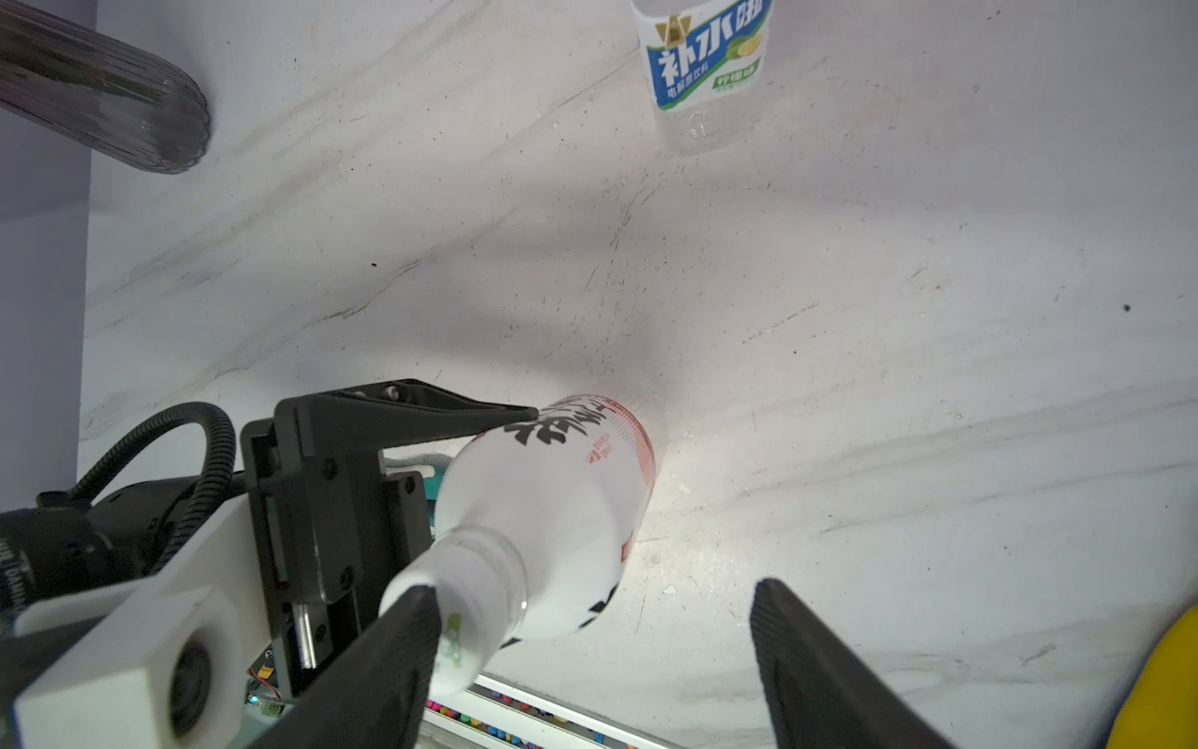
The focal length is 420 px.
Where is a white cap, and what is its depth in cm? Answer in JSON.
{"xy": [472, 568], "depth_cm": 10.3}
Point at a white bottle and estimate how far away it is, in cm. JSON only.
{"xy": [543, 497], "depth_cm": 13.5}
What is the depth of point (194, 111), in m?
0.414
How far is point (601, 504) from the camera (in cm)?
14.1
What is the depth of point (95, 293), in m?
0.484
